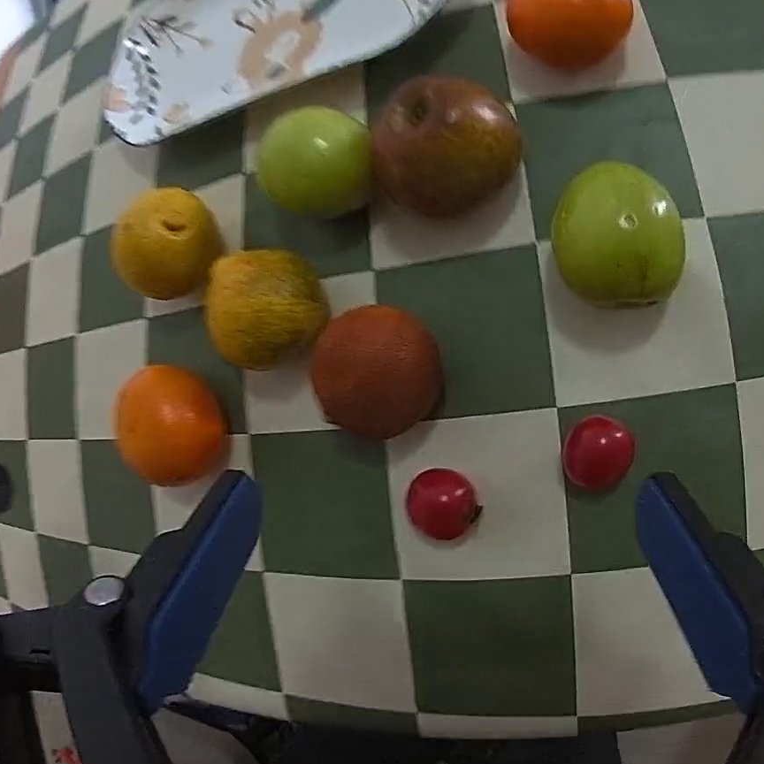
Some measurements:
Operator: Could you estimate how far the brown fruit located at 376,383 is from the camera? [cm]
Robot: 20.3 centimetres
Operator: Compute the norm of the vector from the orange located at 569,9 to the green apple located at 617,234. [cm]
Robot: 10.8 centimetres
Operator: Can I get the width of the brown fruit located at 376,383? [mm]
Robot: 51 millimetres
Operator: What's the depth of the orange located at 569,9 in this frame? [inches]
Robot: 8.0 inches
